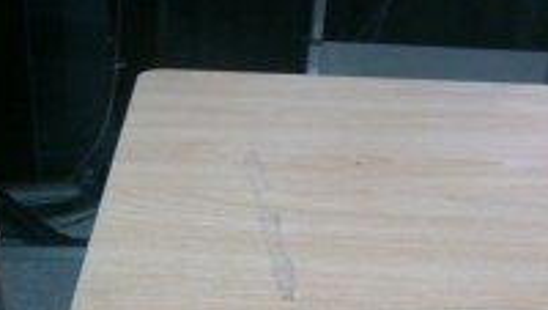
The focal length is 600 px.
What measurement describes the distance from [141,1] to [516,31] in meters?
0.832

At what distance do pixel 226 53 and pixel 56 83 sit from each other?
0.376m

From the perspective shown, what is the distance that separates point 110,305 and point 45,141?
1204mm

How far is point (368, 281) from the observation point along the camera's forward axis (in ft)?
0.780

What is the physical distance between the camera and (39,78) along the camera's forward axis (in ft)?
4.160

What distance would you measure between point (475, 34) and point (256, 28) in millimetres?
494

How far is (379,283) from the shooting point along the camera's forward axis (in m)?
0.237

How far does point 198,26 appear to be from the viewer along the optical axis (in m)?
1.305

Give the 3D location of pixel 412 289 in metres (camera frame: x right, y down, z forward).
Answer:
(0.054, 0.053, 0.235)

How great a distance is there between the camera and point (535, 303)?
0.233 metres

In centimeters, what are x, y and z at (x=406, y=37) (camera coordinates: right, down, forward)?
(29.4, -26.0, 137.8)

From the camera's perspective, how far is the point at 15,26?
1207 mm

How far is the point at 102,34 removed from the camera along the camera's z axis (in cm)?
125.8

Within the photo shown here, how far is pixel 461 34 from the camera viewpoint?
138.7 centimetres

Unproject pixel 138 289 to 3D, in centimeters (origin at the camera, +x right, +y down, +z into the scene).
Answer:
(-5.1, 5.1, 21.9)

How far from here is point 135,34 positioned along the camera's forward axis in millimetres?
1257
